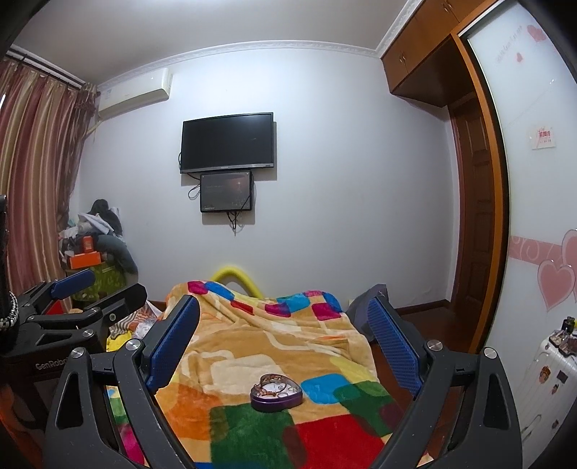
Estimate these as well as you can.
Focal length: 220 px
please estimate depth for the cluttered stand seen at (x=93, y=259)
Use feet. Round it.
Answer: 4 ft
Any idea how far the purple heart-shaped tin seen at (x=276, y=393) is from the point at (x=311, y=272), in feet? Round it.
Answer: 4 ft
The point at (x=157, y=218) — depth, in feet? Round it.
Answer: 5 ft
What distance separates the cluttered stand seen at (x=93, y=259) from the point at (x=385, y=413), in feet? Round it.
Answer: 6 ft
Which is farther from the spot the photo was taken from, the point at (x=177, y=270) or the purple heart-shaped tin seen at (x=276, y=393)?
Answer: the point at (x=177, y=270)
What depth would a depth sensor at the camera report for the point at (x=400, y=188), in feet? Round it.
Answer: 5 ft
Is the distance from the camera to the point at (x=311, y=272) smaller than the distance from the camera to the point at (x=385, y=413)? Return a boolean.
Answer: false
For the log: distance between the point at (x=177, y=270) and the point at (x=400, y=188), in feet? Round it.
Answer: 7 ft
